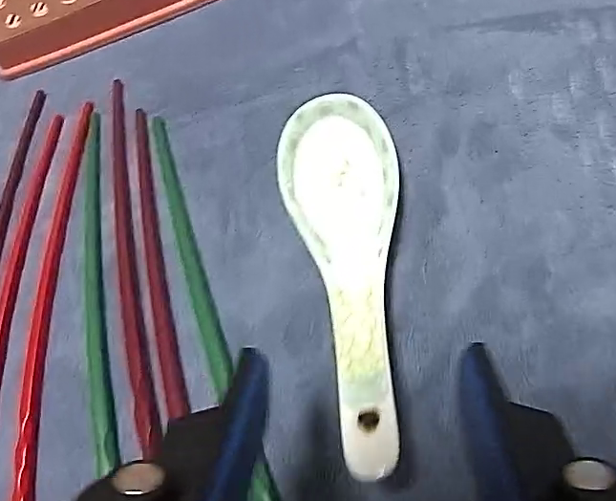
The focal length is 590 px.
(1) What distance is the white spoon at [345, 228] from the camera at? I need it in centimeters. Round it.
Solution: 18
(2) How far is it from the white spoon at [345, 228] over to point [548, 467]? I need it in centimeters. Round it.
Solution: 11
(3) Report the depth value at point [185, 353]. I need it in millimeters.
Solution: 187
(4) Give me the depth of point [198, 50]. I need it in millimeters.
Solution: 252
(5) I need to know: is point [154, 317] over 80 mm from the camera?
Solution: yes
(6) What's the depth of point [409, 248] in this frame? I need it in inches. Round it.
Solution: 7
